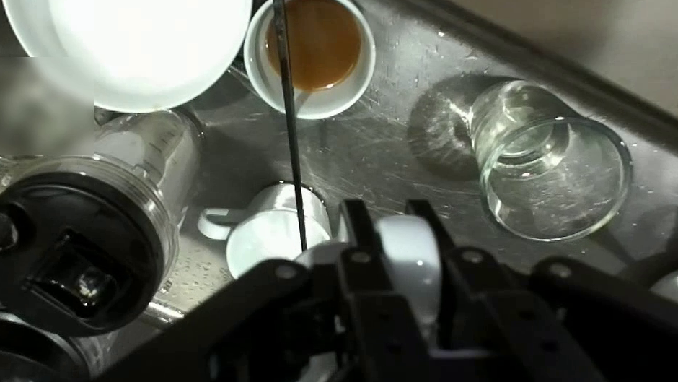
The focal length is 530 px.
* **distance camera to the spot at (x=164, y=118):** 397 mm
* **farther of the spot at (x=454, y=120) and the spot at (x=46, y=15):** the spot at (x=454, y=120)
* **the spot at (x=208, y=36) depth estimate:** 350 mm
* **the spot at (x=374, y=275) vs the spot at (x=1, y=214) nearer:** the spot at (x=374, y=275)
* **estimated depth of the spot at (x=130, y=79):** 358 mm
* **point-to-point distance the spot at (x=374, y=275)–the spot at (x=130, y=79):** 299 mm
